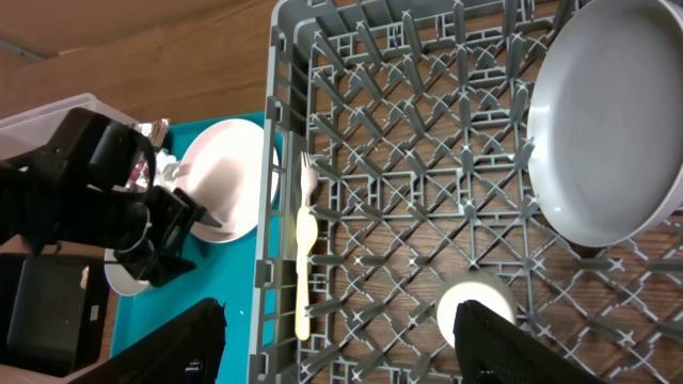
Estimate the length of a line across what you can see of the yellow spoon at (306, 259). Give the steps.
Physical size ≈ 15.4 cm
Edge pixels: (305, 339), (307, 207)
Apparent size = √((307 − 305)² + (339 − 207)²) = 132 px
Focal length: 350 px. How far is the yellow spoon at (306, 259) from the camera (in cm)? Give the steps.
Distance from the camera = focal length × physical size ÷ apparent size = 350 × 15.4 ÷ 132 = 40.8 cm
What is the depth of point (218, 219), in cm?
51.6
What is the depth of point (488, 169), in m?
0.382
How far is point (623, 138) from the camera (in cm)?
24.2
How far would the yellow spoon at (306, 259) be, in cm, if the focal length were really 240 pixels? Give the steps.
Distance from the camera = focal length × physical size ÷ apparent size = 240 × 15.4 ÷ 132 = 28.0 cm
